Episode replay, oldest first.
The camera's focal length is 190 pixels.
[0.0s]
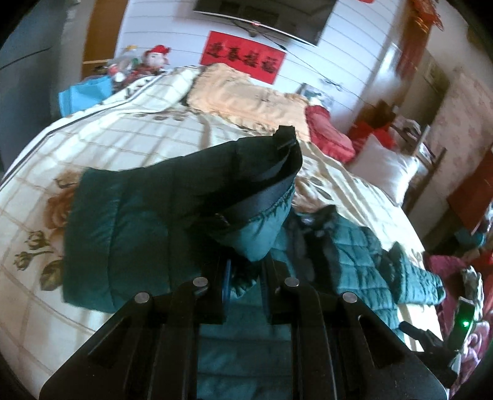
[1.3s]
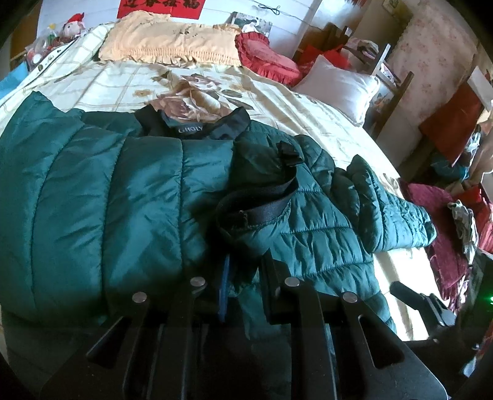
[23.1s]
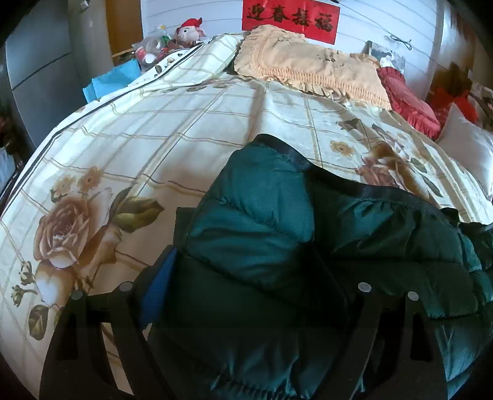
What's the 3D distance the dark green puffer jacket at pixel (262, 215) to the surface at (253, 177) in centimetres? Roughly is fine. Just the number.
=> 2
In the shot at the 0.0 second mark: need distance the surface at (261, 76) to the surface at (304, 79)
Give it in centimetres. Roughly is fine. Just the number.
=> 28
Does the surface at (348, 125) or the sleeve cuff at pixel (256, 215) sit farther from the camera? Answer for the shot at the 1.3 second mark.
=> surface at (348, 125)
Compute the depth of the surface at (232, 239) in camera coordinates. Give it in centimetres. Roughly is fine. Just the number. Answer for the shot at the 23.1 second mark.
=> 10
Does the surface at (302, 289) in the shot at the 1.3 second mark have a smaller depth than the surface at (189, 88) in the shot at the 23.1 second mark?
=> Yes.
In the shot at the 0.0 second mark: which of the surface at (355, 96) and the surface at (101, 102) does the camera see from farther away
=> surface at (355, 96)
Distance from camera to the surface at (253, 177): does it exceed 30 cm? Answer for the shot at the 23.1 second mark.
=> No.
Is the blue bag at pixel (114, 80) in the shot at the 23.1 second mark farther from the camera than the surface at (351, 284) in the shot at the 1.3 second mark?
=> Yes.
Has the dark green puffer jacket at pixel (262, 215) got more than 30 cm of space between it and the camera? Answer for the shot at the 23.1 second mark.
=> No.
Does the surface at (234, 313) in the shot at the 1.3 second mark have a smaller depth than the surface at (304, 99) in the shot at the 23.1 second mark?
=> Yes.
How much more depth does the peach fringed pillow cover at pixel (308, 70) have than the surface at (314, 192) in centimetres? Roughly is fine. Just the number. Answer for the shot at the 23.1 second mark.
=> 46
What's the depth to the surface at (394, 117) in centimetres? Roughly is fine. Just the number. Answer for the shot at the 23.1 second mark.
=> 52
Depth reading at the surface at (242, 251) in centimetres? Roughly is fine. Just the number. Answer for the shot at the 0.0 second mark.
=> 10
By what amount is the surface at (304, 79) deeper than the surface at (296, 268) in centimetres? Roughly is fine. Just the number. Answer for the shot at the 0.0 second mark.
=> 73
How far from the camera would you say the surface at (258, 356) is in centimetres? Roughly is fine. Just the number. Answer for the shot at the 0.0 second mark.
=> 17
